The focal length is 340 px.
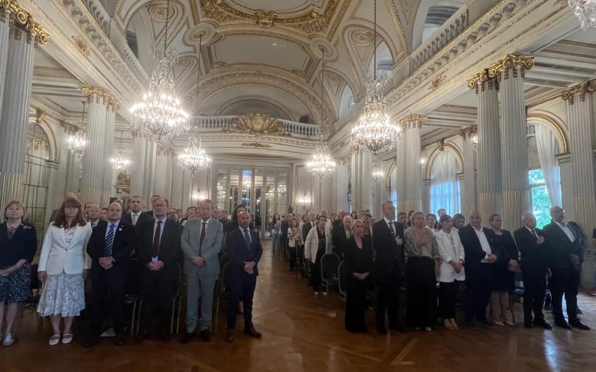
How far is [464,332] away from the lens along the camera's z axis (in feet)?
12.9

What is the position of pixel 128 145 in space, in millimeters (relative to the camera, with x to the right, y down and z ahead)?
(-6791, -1617, 13555)

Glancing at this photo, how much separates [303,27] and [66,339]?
34.3ft

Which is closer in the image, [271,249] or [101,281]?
[101,281]

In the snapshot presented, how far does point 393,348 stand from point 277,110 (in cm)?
1429

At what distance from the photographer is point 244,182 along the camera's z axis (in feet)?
53.3

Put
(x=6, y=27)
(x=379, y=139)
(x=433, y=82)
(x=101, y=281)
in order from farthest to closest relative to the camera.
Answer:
(x=433, y=82) > (x=379, y=139) > (x=6, y=27) > (x=101, y=281)

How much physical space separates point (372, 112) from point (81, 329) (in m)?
5.43

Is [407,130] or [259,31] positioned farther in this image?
[259,31]

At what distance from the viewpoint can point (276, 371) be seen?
2811 millimetres

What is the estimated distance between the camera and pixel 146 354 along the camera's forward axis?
3082mm

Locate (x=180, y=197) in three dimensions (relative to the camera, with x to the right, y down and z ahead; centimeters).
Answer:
(-492, 46, 1410)

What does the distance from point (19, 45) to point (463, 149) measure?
1054cm

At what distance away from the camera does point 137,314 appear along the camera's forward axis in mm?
4004

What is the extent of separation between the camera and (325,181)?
50.2 ft

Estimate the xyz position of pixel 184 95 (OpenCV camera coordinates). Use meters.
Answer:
(-4.69, -3.72, 13.89)

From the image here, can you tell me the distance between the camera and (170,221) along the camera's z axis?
3.62 metres

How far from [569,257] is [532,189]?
5.24 meters

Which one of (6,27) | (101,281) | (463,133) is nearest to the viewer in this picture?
(101,281)

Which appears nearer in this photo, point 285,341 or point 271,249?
point 285,341

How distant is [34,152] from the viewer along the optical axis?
368 inches

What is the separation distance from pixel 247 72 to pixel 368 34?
6210mm

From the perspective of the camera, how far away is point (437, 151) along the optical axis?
464 inches
